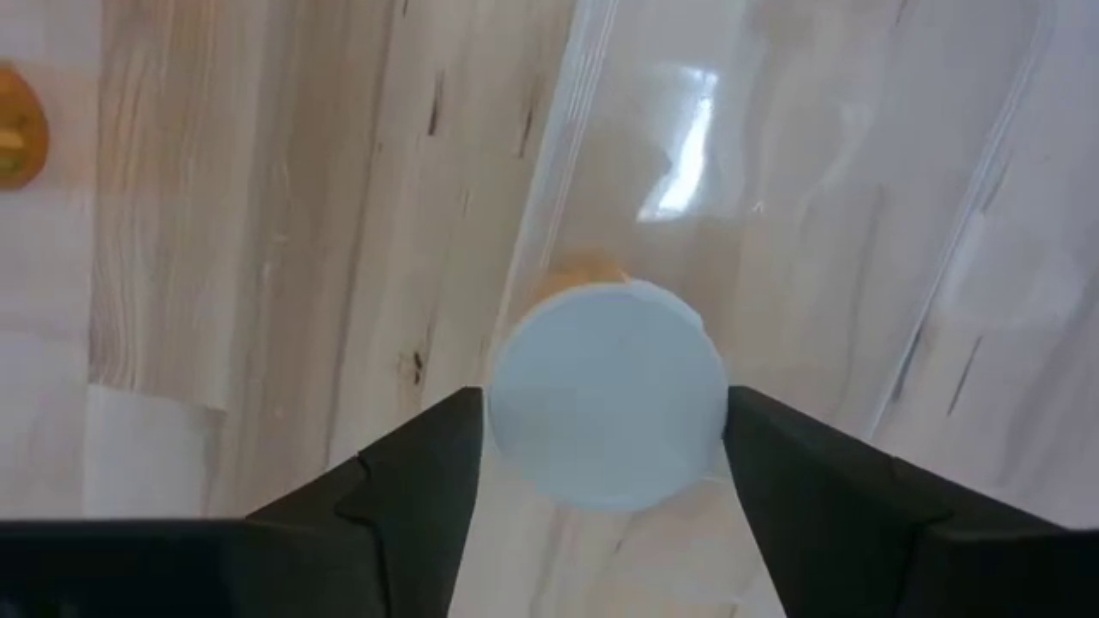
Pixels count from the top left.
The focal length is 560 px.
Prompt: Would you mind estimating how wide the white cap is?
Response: About 0.043 m

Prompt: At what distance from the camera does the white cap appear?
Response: About 0.102 m

